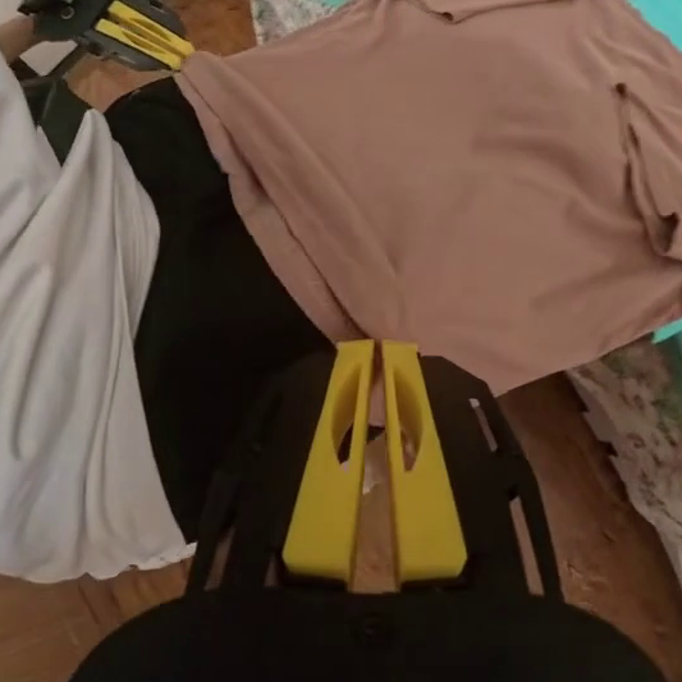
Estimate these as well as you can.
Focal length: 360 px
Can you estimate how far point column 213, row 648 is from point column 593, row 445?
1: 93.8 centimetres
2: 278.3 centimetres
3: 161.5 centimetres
1: 93.8 centimetres
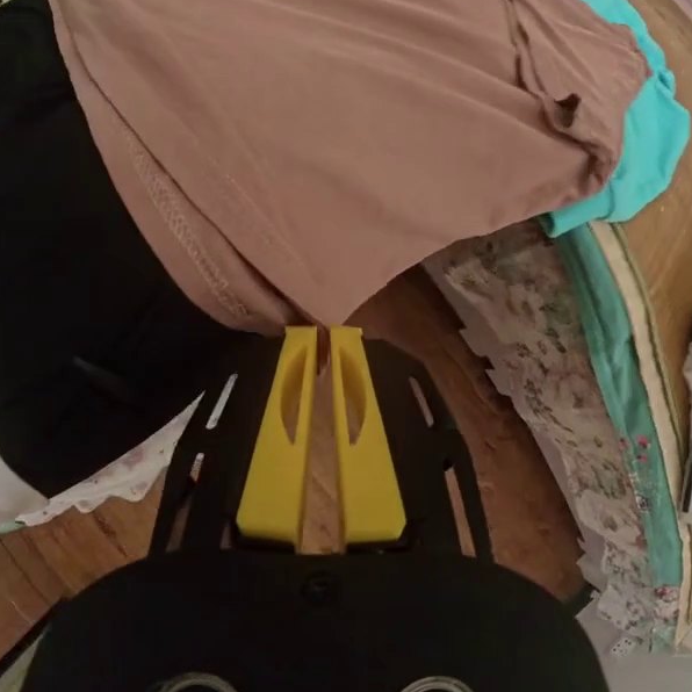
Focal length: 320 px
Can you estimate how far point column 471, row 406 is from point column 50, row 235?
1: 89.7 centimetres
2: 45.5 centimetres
1: 89.7 centimetres
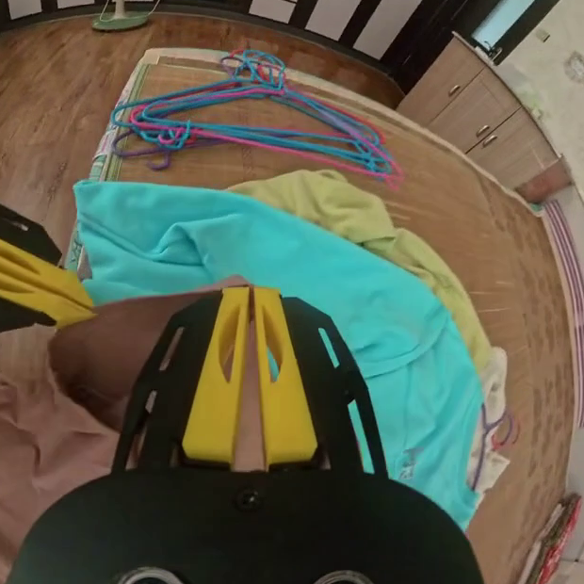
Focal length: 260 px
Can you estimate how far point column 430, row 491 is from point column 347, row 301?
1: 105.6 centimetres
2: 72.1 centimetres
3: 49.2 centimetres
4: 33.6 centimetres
4: 33.6 centimetres
